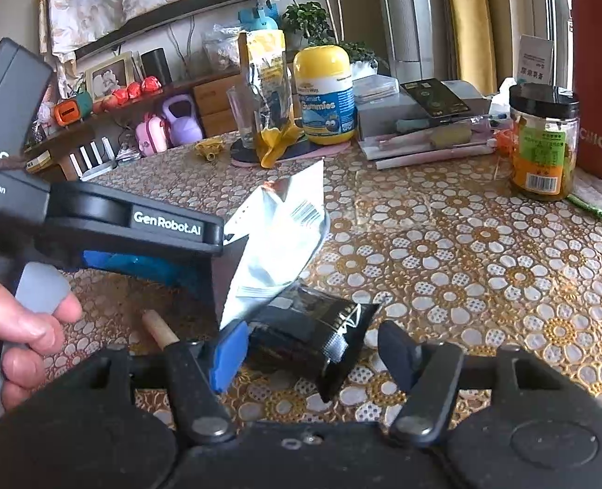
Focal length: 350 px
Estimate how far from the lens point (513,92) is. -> About 8.2 inches.
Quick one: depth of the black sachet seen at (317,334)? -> About 5.4 inches.
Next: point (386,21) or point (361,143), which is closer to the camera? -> Point (361,143).
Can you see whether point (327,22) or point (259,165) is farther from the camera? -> Point (327,22).
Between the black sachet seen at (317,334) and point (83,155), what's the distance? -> About 75.6 inches.
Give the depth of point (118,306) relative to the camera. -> About 8.8 inches.
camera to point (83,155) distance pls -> About 61.4 inches.
